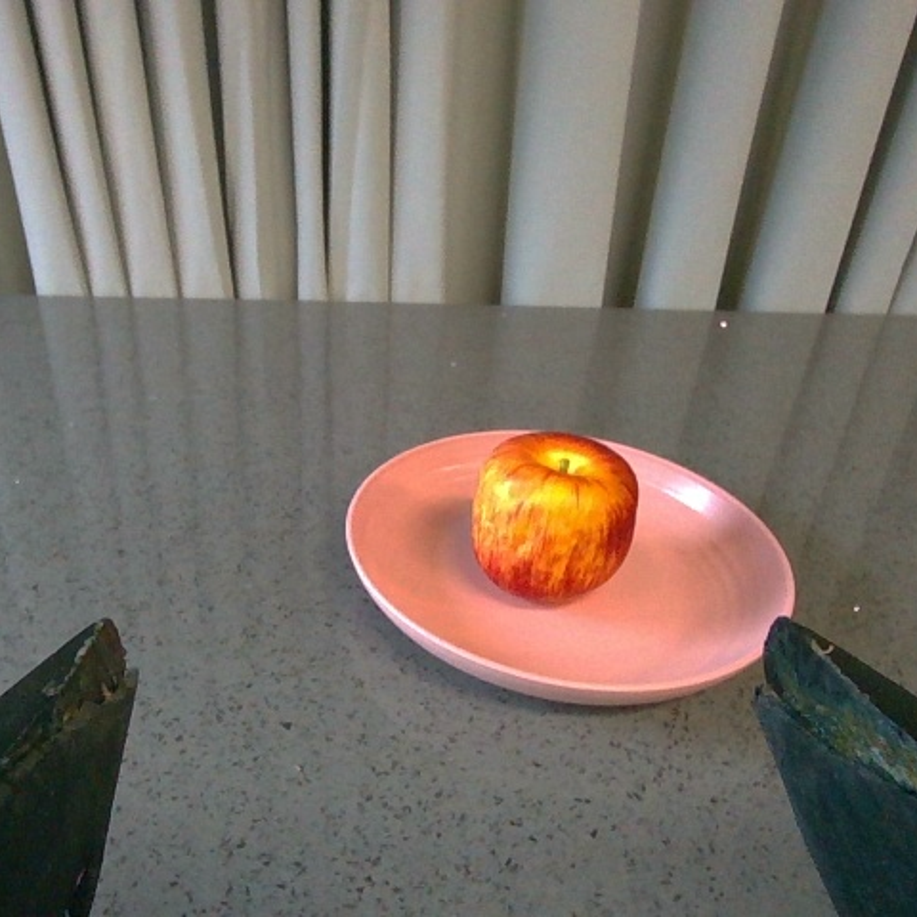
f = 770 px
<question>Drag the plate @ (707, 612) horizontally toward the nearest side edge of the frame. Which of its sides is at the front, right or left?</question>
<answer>Right</answer>
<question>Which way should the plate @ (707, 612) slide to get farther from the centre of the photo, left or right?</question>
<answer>Right</answer>
